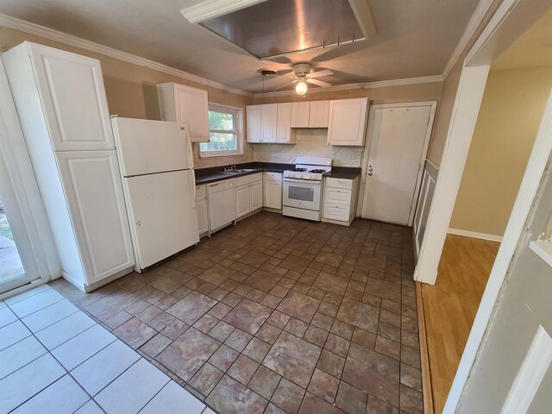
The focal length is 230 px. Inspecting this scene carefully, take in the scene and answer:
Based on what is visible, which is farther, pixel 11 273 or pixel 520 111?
pixel 520 111

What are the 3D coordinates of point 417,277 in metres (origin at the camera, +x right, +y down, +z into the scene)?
(1.48, 0.73, 2.38)

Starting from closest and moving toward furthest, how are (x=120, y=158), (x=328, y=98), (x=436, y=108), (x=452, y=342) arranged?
1. (x=452, y=342)
2. (x=120, y=158)
3. (x=436, y=108)
4. (x=328, y=98)

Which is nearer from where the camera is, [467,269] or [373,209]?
[467,269]

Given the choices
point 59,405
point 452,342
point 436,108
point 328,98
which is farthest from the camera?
point 328,98

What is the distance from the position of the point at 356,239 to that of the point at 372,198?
1125mm

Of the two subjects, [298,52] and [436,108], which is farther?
[436,108]

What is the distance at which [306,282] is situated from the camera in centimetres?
237

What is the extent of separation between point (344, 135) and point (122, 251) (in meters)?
3.55

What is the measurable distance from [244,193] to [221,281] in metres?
1.92

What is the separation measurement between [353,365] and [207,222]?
250 cm

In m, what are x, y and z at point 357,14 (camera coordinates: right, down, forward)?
(0.57, -1.35, 1.59)

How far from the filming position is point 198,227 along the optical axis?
3.16 m

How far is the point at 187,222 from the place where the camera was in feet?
9.43

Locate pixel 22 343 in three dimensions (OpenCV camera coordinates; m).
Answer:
(-1.81, 0.98, 1.63)

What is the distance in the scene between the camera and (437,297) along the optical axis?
84.2 inches

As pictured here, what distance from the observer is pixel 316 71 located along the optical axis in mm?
3018

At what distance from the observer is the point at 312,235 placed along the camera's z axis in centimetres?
356

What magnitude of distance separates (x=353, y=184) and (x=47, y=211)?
12.6 ft

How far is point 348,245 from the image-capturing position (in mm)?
3197

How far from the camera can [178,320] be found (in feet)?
6.10

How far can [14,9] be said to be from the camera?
1.72 meters

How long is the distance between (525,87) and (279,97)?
11.7 feet
